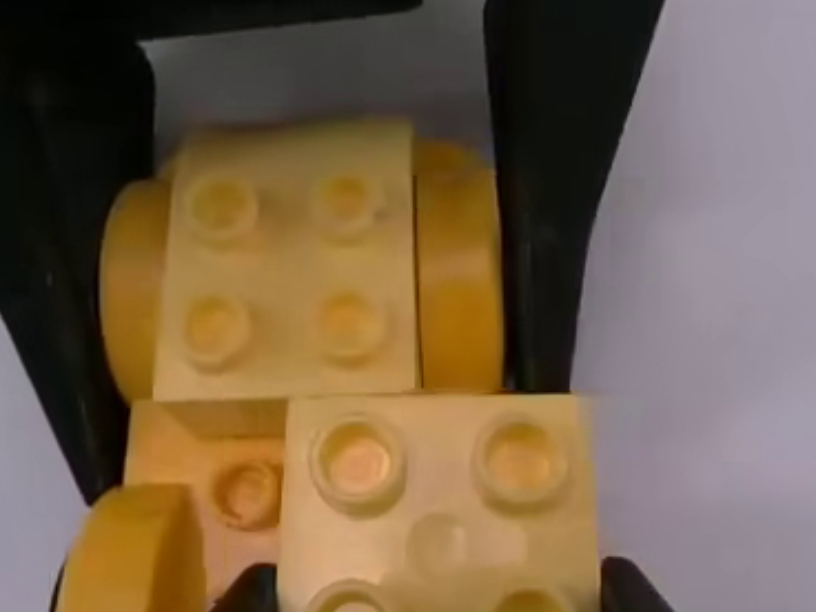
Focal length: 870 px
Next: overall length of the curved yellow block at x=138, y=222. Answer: Roughly 2.8 cm.
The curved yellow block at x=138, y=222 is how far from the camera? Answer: Approximately 11.4 cm.
